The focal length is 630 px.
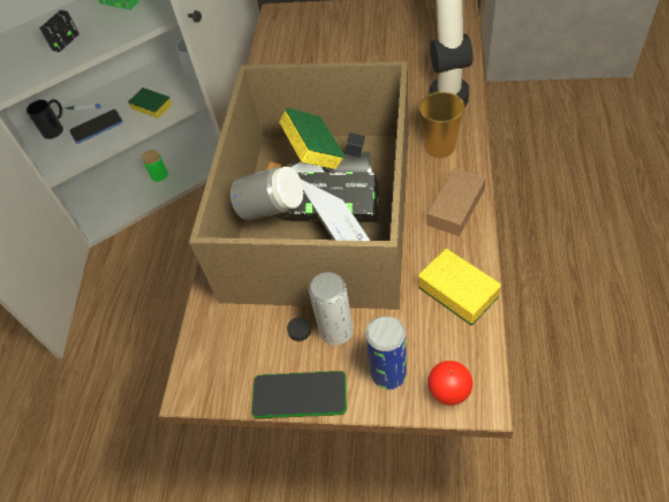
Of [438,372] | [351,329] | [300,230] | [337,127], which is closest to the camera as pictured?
[438,372]

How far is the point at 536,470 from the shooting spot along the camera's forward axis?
4.923 ft

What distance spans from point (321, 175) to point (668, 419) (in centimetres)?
112.2

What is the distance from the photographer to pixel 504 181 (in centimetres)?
203.9

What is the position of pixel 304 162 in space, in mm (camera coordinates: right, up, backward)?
(-48, 143, -1004)

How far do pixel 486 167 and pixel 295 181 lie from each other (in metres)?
0.381

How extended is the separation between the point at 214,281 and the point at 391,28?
2.553ft

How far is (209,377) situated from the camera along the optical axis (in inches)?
37.95

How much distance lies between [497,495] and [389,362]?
2.704 ft

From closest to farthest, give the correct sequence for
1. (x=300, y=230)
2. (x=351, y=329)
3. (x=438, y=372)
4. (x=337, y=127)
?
(x=438, y=372)
(x=351, y=329)
(x=300, y=230)
(x=337, y=127)

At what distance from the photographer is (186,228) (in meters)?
2.065

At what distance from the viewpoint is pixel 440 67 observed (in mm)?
1163

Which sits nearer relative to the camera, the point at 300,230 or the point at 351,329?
the point at 351,329

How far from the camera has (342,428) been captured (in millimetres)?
913

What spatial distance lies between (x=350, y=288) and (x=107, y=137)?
1.250 meters

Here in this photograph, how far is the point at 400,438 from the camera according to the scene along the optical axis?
1.581m

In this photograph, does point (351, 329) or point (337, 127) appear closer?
point (351, 329)

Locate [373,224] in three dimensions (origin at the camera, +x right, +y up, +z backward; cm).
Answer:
(6.8, 4.8, -110.2)

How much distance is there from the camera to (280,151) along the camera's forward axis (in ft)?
4.045

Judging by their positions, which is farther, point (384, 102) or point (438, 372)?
point (384, 102)

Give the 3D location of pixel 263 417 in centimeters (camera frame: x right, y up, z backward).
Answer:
(-10.4, -24.4, -91.1)

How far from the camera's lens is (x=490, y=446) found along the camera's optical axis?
1545mm

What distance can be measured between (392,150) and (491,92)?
124.5 cm
